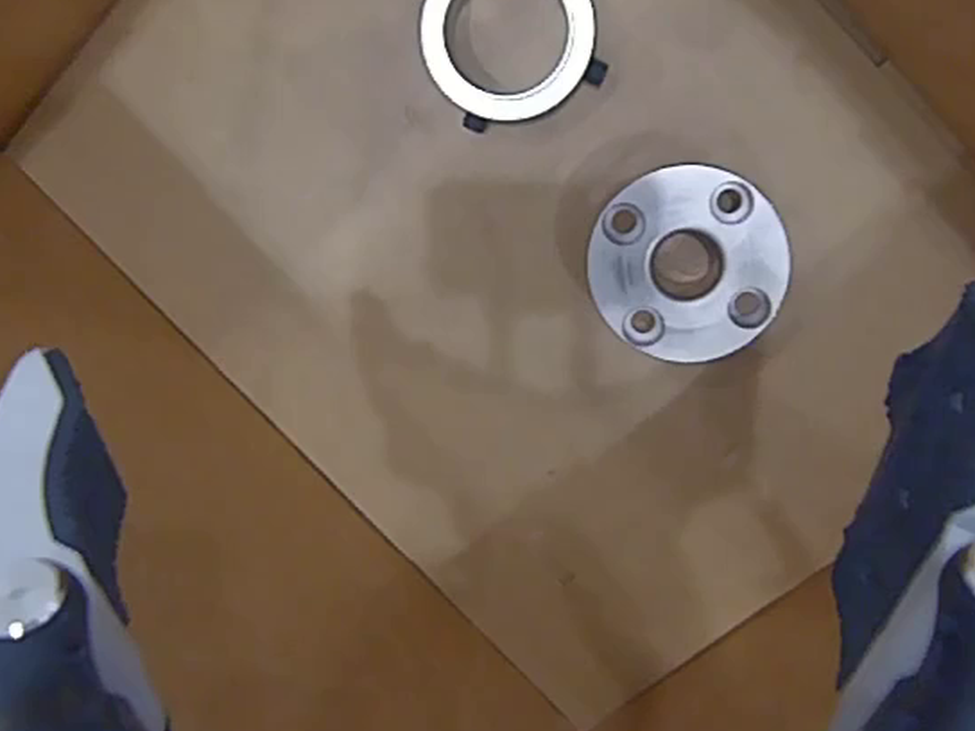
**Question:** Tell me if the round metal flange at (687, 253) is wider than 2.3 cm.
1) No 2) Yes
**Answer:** 2) Yes

